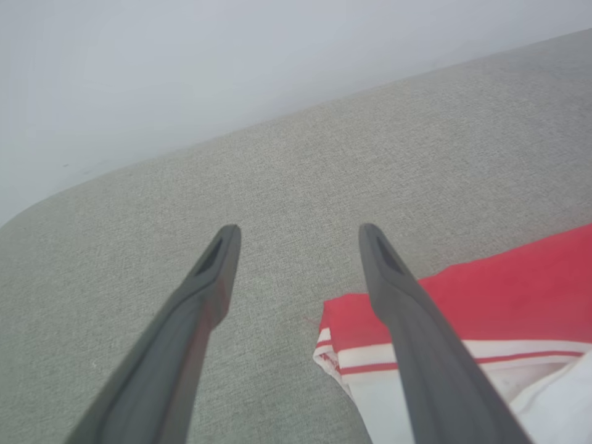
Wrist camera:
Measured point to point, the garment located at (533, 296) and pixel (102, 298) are 33.6 centimetres apart.
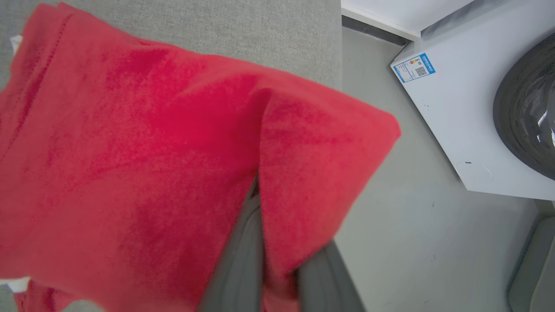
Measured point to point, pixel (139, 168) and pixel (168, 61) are 6.7 centimetres apart.
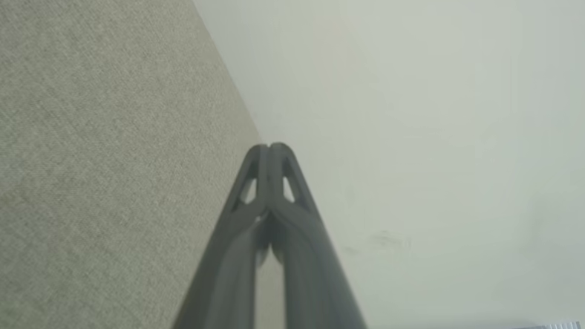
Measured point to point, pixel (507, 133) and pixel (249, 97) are 50.6 centimetres apart.
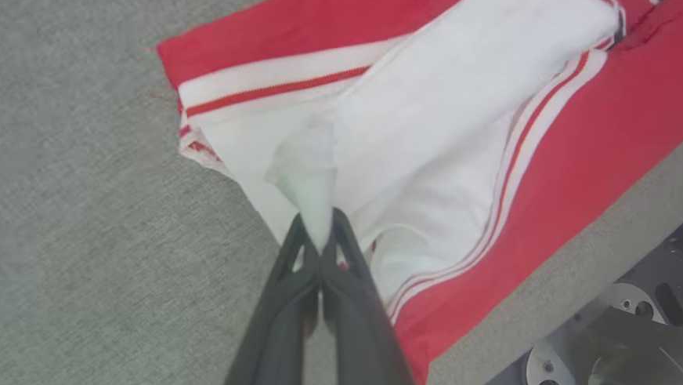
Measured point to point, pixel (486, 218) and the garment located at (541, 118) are 5.7 centimetres apart.
